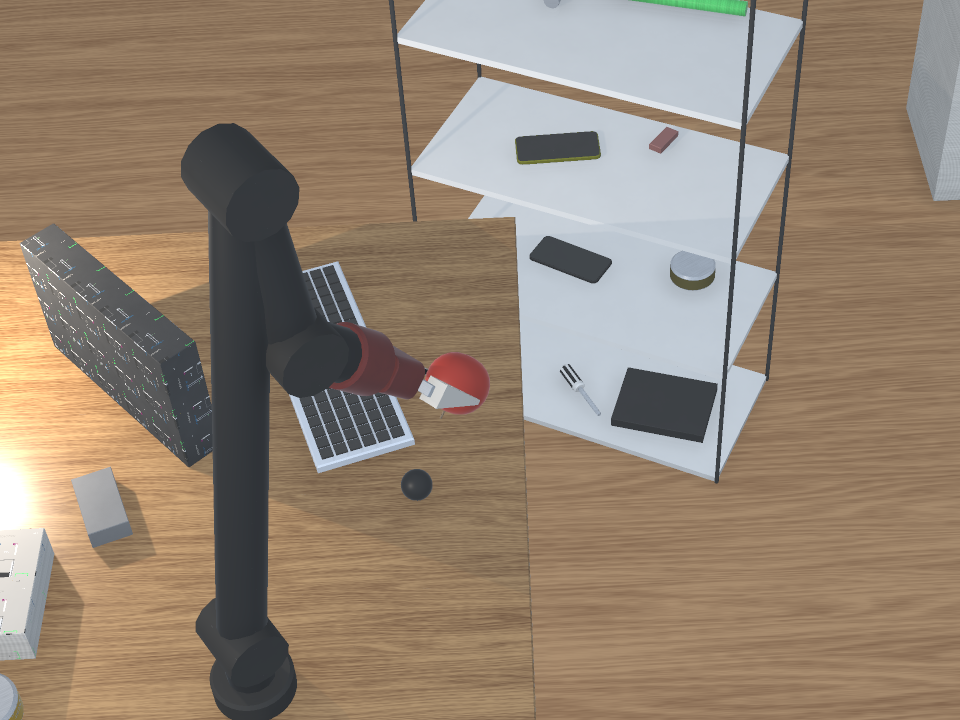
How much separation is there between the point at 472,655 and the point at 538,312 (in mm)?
1292

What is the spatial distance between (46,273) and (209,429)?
292mm

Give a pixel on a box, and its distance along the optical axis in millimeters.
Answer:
(122, 343), 2119 millimeters

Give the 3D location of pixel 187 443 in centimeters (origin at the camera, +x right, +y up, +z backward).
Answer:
(-37.1, -10.6, -216.7)

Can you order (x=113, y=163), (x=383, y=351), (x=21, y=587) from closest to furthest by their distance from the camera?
(x=383, y=351), (x=21, y=587), (x=113, y=163)

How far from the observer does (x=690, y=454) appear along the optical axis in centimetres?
330.9

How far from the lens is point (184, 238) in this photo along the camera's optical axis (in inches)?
98.28

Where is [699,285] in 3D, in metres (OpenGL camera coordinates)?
(0.411, 0.139, -3.194)

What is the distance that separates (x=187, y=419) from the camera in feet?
7.028

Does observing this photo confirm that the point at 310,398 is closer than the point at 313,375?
No

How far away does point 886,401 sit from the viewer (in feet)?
11.129

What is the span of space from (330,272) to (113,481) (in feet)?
1.485

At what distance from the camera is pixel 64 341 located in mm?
2307

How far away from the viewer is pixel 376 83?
4.181m

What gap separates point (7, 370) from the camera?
91.79 inches

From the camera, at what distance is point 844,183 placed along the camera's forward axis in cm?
384.1

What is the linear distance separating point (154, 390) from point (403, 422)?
32.1 cm

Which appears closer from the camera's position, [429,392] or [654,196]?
[429,392]
